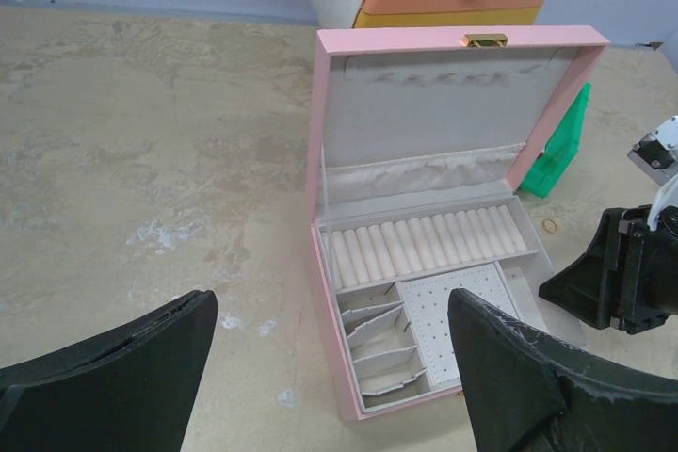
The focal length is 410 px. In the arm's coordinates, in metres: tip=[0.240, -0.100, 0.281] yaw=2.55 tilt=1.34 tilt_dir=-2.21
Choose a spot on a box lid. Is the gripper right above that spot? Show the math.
Box lid: at (438, 110)
Going straight down, the gripper lands at: (288, 391)
Error right in the picture ≈ 0.096 m
Error up in the picture ≈ 0.193 m
Picture right, in the arm's axes = (cos(yaw), sin(yaw)) = (cos(2.55), sin(2.55)) = (-0.830, 0.558)
Picture up, in the arm's axes = (-sin(yaw), cos(yaw)) = (-0.558, -0.830)
Move = error right · picture right + error up · picture up = 0.096 · (-0.830, 0.558) + 0.193 · (-0.558, -0.830) = (-0.187, -0.107) m
Target = tip + move = (0.240, -0.100) + (-0.187, -0.107) = (0.053, -0.207) m
Distance to move = √((-0.187)² + (-0.107)²) = 0.215 m
Lined up (within 0.02 m)? 0.215 ≥ 0.02, so no
